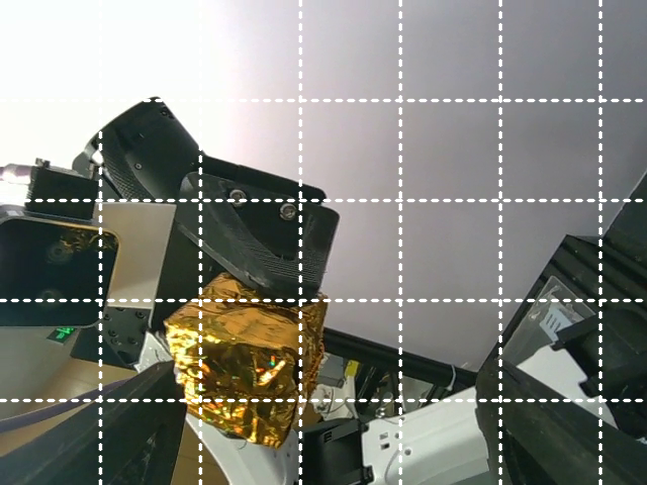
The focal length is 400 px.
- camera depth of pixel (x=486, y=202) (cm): 57
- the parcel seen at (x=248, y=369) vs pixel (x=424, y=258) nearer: parcel seen at (x=248, y=369)
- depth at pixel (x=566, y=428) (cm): 6
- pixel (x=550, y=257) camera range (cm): 60
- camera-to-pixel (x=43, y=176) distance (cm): 14
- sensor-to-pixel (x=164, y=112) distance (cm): 24
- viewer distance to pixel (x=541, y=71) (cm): 50
